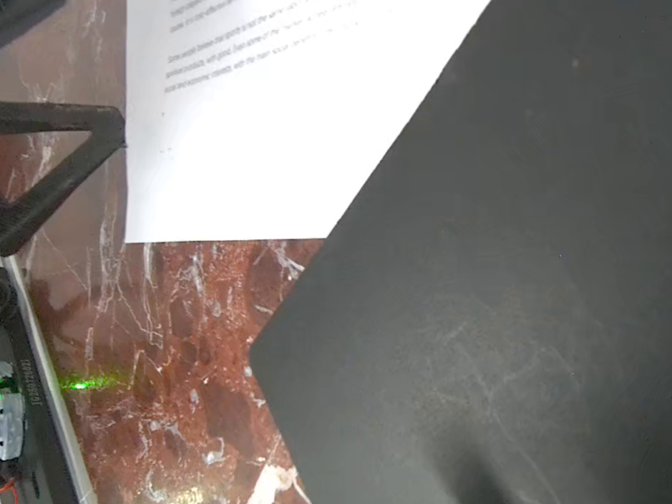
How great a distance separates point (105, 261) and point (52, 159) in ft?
0.319

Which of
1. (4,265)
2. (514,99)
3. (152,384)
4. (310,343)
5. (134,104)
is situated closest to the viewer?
(514,99)

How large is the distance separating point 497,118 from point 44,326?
1.019ft

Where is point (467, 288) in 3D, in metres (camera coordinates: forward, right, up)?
(0.120, 0.034, -0.009)

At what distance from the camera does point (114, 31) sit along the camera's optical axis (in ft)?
0.943

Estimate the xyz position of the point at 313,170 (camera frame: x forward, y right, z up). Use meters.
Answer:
(0.167, -0.006, 0.024)

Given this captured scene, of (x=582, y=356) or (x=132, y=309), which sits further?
(x=132, y=309)

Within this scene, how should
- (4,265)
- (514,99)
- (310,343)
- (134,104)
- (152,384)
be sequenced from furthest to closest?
(4,265)
(134,104)
(152,384)
(310,343)
(514,99)

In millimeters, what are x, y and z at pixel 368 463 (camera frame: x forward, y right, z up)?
(138, 10, -58)

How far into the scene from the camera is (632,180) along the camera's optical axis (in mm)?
93

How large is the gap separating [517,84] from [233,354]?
0.133 metres

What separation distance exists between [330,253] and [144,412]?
136mm

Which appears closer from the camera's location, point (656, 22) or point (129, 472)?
point (656, 22)

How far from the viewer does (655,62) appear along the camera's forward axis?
0.092 m

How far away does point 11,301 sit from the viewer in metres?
0.353

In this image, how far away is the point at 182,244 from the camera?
8.84 inches

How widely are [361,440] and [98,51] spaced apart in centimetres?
25.3

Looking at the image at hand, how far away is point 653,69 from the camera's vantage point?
3.63 inches

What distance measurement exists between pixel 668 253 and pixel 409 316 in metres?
0.067

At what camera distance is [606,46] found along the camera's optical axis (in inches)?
3.94

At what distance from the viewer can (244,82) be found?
0.655ft

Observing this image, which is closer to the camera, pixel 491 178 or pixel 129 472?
pixel 491 178

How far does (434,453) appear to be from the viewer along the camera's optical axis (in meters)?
0.121
